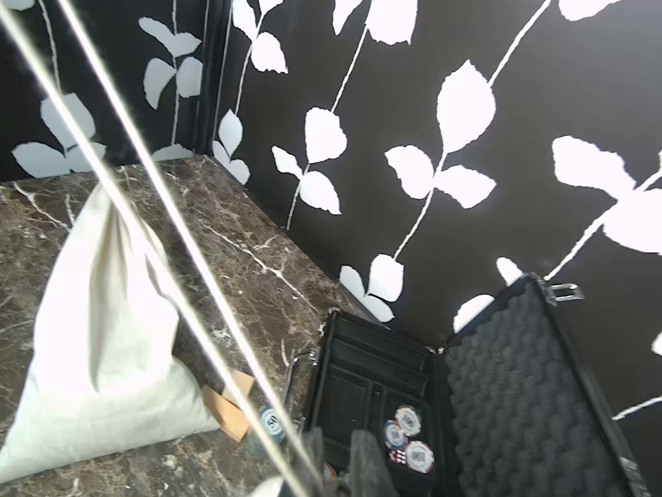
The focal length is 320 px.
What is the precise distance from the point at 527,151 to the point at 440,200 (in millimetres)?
129

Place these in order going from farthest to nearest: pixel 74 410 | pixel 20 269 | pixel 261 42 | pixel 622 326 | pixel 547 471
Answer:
pixel 261 42 → pixel 20 269 → pixel 622 326 → pixel 547 471 → pixel 74 410

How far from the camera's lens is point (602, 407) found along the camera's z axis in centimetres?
30.0

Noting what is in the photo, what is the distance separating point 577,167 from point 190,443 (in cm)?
55.0

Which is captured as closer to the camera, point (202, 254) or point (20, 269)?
point (20, 269)

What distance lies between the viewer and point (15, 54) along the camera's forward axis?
0.487 meters

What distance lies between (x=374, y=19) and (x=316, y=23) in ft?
0.366

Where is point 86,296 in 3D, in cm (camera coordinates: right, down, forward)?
(-24.5, 4.5, 32.5)

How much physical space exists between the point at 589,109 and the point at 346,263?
43.0 centimetres

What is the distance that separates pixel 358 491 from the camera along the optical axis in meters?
0.068

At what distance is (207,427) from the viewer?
1.169ft

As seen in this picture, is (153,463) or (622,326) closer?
(153,463)

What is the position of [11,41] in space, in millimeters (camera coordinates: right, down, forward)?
(-455, -274, 476)

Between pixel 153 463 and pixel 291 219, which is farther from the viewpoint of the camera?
pixel 291 219

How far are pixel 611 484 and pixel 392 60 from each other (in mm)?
519

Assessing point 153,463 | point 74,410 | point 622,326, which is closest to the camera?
point 74,410

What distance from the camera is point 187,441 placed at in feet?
1.207

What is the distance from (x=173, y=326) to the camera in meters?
0.356

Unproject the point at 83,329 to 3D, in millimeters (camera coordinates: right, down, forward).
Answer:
(-238, 74, 312)

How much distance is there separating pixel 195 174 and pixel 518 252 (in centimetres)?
63.1

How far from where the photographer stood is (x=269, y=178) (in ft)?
2.383

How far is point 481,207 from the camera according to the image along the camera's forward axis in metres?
0.473

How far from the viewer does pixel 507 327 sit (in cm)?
45.2
